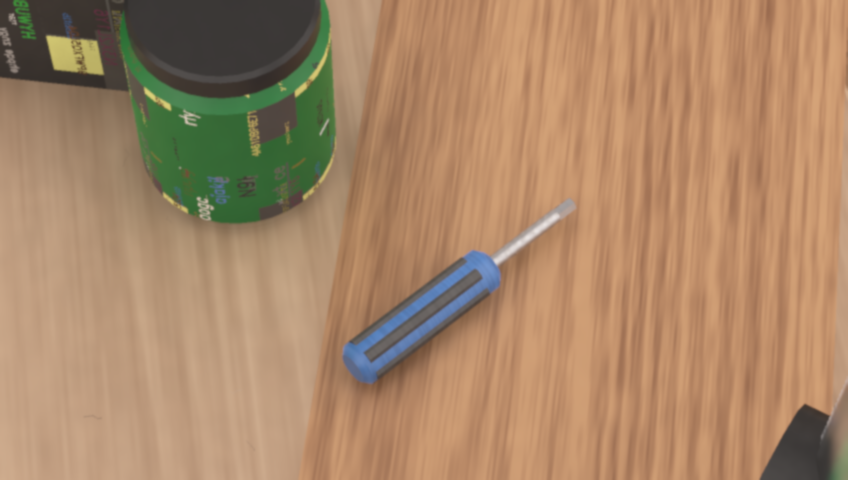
the spot at (201,149) distance to camera:
950 millimetres
viewer distance to the screwdriver located at (437,304):
960 millimetres
the spot at (280,69) depth:
918 millimetres
range the spot at (364,133) to the screwdriver located at (437,304):
110 millimetres
